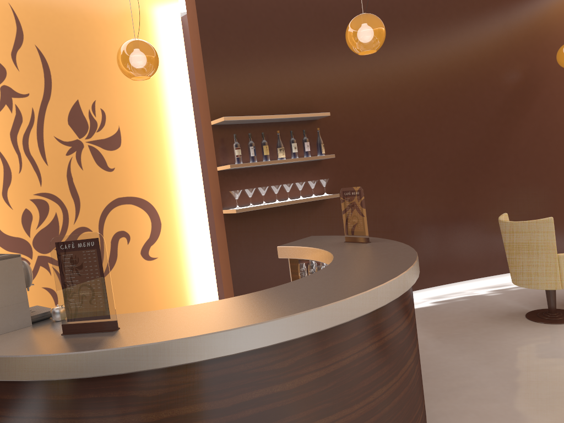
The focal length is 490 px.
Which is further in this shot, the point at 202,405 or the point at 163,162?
the point at 163,162

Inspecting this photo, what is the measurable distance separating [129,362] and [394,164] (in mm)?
4560

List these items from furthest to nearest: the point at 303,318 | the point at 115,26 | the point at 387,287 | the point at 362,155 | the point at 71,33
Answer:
the point at 362,155
the point at 115,26
the point at 71,33
the point at 387,287
the point at 303,318

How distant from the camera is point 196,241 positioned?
215 inches

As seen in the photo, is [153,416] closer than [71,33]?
Yes

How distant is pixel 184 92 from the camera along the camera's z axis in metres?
5.42

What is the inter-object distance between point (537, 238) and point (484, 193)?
182 cm

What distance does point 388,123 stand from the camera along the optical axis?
5.75m

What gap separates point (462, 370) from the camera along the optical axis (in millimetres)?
3777

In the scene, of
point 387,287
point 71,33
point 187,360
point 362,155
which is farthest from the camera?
point 362,155

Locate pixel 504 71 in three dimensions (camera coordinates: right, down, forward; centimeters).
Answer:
(276, -174, 607)

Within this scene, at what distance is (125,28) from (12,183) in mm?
1934

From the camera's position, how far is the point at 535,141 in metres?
6.17

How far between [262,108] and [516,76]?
3.35 metres

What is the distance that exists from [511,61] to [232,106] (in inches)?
144

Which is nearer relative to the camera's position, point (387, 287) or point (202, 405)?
point (202, 405)

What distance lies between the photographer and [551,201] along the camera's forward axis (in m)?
6.24

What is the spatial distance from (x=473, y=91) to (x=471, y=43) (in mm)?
582

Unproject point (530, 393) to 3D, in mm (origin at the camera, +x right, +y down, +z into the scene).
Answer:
(1676, 1227, 3292)

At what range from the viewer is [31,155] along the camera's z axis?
4.30 metres

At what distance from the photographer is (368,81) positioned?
564 cm

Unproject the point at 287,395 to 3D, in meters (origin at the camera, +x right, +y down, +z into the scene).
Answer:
(0.02, 0.74, 1.98)

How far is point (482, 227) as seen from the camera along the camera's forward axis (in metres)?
6.12
